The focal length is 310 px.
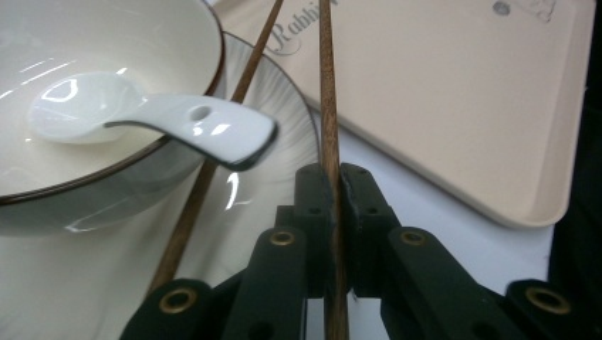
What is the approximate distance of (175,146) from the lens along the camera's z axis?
0.091m

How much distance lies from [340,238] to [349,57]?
18.3cm

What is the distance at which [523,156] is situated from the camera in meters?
0.214

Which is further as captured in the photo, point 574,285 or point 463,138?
point 463,138

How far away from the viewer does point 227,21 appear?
0.231 m

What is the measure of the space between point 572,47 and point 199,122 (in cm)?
38.3

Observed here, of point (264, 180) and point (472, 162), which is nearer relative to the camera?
point (264, 180)

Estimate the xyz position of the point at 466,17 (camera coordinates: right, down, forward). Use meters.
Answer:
(0.161, -0.150, 0.299)

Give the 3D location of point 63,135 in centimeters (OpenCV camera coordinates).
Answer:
(-9.9, -1.5, 12.8)

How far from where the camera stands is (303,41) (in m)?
0.235

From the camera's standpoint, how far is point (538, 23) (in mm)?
319

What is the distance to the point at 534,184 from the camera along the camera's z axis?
0.663 feet

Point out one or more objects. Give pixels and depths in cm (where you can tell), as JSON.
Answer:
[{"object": "white spoon", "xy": [185, 123], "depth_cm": 7.9}, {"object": "plate", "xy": [284, 133]}]

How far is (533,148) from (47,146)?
11.41 inches

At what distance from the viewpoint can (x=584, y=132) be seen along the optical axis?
24.8 centimetres

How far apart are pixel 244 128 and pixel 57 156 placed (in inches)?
4.17

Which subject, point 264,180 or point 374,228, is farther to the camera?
point 264,180

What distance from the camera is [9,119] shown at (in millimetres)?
128
